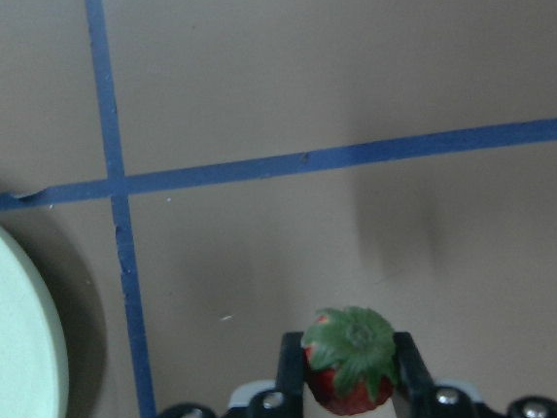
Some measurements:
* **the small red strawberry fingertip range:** 0.9 inches.
